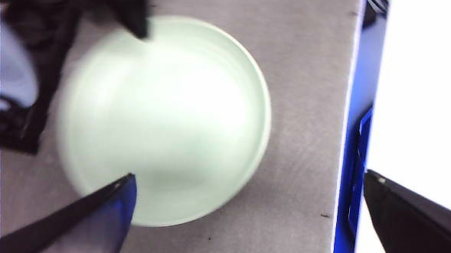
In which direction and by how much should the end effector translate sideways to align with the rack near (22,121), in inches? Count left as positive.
+10.8
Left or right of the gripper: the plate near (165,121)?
left
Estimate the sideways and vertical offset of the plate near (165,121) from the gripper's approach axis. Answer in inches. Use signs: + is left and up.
(+3.4, -2.4)
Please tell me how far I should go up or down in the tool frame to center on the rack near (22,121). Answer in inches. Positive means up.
-3.3
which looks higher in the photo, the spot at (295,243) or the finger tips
the finger tips
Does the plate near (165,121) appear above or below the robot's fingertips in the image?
above
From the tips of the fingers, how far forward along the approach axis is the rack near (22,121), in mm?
281
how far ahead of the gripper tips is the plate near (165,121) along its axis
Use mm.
222
